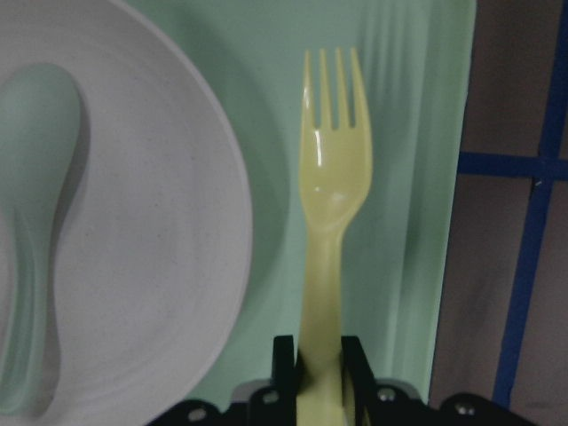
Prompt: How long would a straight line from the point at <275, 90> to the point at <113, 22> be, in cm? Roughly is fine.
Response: 7

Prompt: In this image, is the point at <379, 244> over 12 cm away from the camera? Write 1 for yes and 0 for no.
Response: 1

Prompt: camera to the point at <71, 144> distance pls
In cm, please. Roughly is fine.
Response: 18

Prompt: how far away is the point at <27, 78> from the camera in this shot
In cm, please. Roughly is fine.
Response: 18

